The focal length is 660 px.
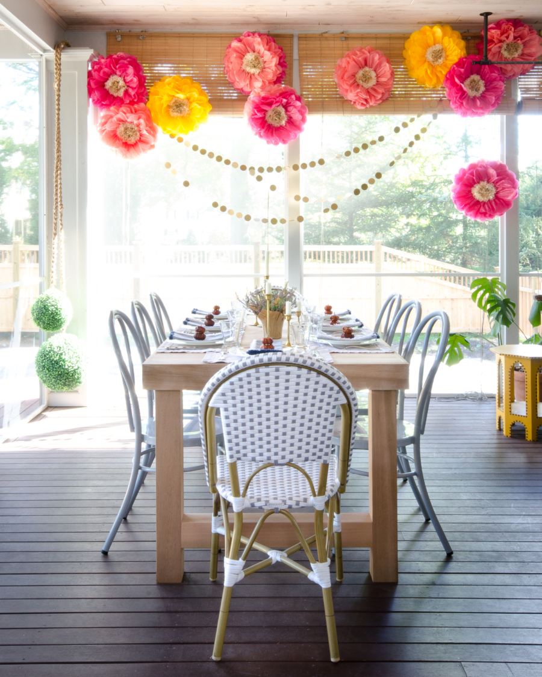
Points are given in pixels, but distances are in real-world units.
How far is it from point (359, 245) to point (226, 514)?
11.0 ft

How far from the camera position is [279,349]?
2.43m

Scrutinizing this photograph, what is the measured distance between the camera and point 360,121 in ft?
15.5

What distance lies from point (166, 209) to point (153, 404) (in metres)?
2.16

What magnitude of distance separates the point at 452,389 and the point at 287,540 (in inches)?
125

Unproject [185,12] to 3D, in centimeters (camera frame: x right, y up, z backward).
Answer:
(-56, 215, -432)

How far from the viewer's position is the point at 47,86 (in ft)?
14.5

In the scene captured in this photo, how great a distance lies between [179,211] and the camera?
15.9 ft

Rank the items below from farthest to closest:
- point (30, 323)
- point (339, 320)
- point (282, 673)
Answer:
point (30, 323) > point (339, 320) > point (282, 673)

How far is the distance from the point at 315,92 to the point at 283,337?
7.76ft

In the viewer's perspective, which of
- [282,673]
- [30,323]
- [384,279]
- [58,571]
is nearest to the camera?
[282,673]

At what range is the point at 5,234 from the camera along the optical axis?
147 inches

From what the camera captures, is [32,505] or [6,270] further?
[6,270]

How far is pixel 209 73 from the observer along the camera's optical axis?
15.0ft

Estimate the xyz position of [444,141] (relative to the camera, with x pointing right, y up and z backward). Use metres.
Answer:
(1.27, 1.44, -4.79)

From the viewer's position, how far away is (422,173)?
190 inches

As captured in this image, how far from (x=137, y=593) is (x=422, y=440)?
2.20m

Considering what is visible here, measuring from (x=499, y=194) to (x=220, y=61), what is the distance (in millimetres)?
2151

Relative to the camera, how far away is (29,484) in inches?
123

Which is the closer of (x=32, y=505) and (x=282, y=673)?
(x=282, y=673)

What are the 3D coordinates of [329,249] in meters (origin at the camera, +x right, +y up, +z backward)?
(0.44, 0.67, -4.90)

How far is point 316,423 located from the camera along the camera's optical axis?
1.75 m

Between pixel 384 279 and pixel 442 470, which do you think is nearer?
pixel 442 470
